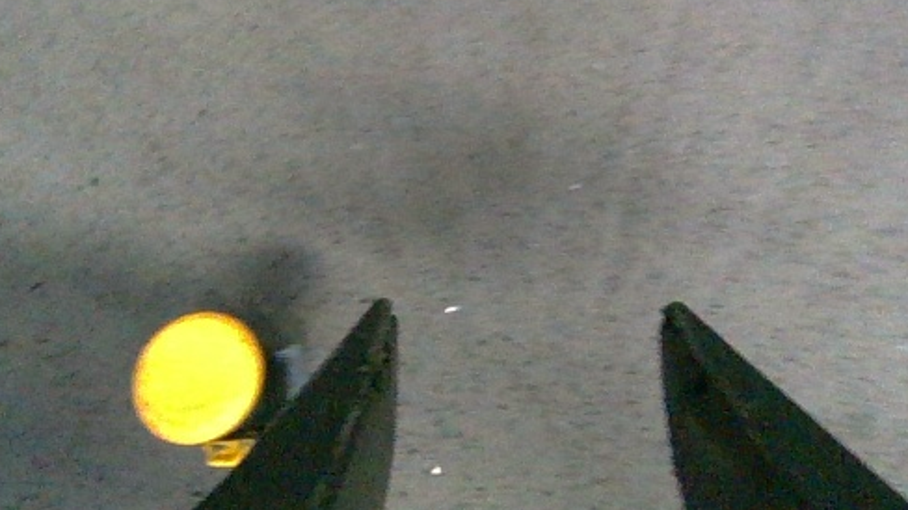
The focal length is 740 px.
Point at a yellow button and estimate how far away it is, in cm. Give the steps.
Pixel: (201, 367)
Edge pixels: (136, 409), (259, 348)
Apparent size = √((259 - 136)² + (409 - 348)²) = 137 px
Actual size ≈ 3.9 cm
Distance from the camera = focal length · actual size / apparent size = 740 · 3.9 / 137 = 21.1 cm
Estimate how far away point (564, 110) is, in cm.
32.8
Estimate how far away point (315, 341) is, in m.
0.289
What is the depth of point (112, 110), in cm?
34.7
